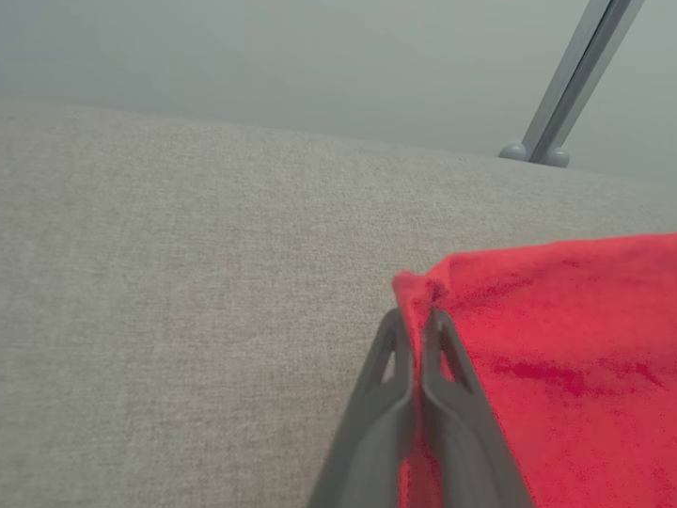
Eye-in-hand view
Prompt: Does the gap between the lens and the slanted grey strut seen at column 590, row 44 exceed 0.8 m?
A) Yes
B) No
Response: B

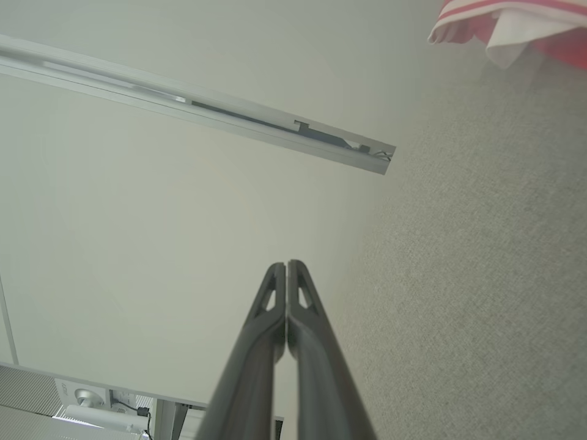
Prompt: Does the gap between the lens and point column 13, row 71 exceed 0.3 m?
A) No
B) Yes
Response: B

